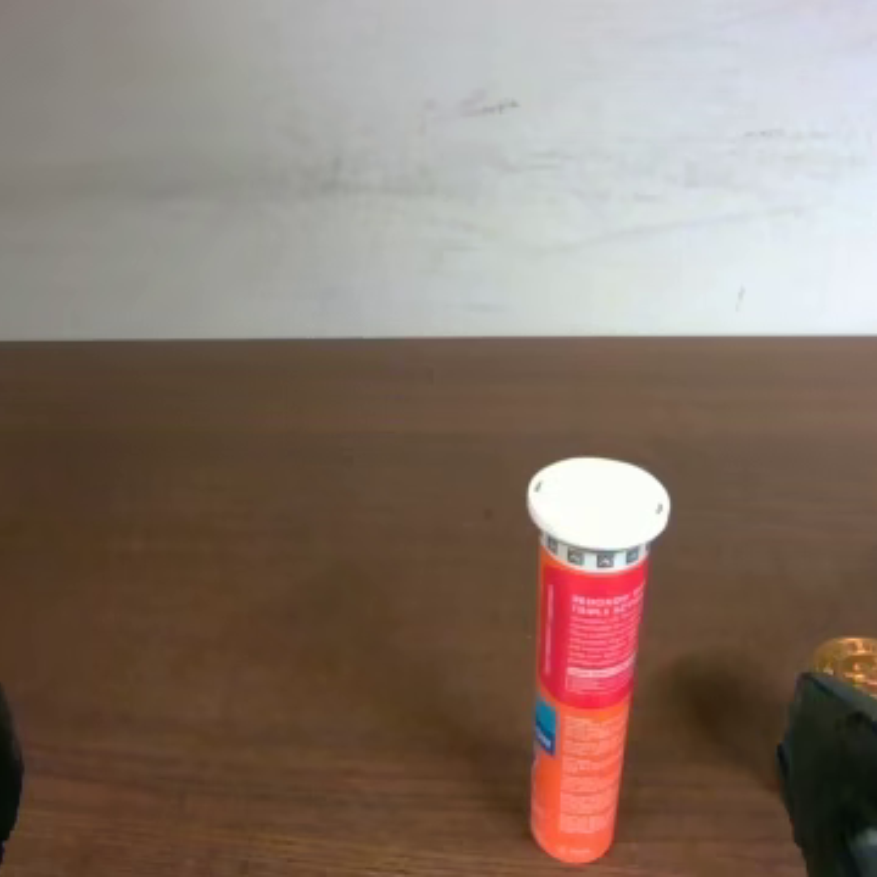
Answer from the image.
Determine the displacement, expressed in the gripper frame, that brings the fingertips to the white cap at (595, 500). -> 4.5 centimeters to the right, 2.3 centimeters down and 9.2 centimeters forward
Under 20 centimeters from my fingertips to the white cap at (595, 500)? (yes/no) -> yes
